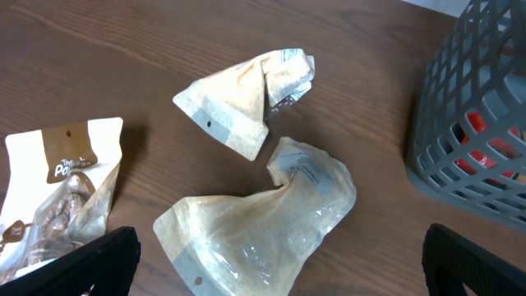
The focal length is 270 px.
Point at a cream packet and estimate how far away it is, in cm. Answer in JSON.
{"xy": [240, 242], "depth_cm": 26.0}
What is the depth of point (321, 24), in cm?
47.3
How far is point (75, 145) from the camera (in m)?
0.306
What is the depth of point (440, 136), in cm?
26.6
